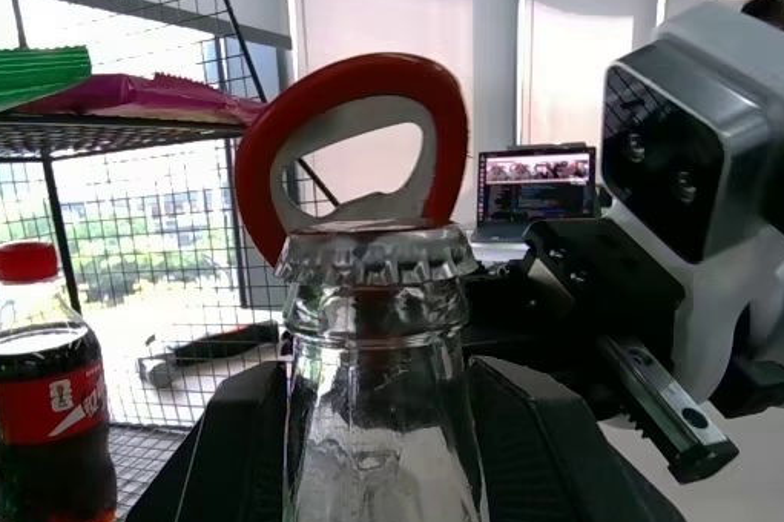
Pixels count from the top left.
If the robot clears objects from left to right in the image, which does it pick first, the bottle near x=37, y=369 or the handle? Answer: The bottle
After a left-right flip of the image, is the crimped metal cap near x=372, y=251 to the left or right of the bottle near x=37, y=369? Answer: Left
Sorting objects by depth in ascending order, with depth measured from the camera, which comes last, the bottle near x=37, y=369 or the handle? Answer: The bottle
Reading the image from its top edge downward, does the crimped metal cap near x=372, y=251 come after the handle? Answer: Yes
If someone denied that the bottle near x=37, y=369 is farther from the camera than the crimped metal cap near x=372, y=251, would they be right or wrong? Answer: Wrong
